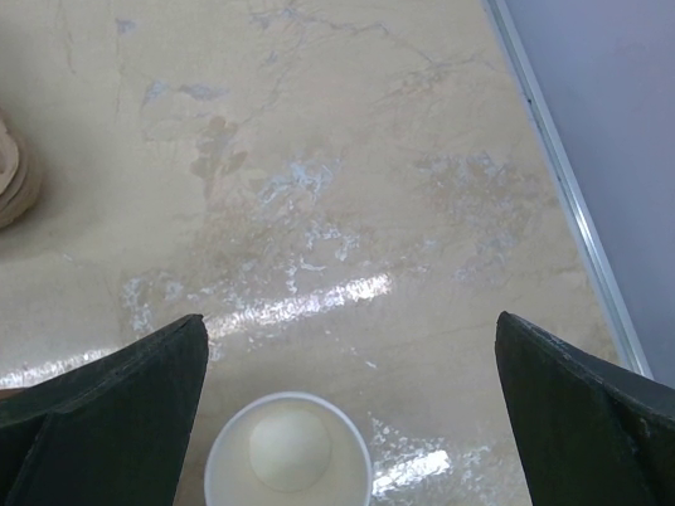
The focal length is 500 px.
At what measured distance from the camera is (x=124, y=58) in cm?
44.5

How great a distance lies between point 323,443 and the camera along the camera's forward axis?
0.380m

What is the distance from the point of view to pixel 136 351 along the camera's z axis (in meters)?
0.110

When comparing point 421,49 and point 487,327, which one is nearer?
point 487,327

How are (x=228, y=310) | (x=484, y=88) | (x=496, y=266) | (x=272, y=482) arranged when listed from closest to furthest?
1. (x=272, y=482)
2. (x=228, y=310)
3. (x=496, y=266)
4. (x=484, y=88)

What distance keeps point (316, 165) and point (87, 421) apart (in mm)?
369

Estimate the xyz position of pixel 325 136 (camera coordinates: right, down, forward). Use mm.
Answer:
(-10, -103, 443)

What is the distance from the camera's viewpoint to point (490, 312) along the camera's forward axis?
0.418 meters

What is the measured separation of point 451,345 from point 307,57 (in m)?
0.289

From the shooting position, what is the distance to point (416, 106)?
457mm

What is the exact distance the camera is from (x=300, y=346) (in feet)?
1.308

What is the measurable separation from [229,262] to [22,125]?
21.1 cm

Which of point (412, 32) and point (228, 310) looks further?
point (412, 32)

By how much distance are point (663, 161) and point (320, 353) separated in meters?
0.318

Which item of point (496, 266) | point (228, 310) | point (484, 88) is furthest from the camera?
point (484, 88)

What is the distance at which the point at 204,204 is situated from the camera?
0.420 m

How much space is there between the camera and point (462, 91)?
465 mm

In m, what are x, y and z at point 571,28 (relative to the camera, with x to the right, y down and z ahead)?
(0.218, -0.210, 0.455)

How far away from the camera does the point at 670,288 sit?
0.412 m

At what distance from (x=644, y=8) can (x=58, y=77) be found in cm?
48.4

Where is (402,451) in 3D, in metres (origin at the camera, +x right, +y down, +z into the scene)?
(0.051, 0.157, 0.386)

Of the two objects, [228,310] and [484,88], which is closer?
[228,310]

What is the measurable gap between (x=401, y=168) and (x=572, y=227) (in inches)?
6.54
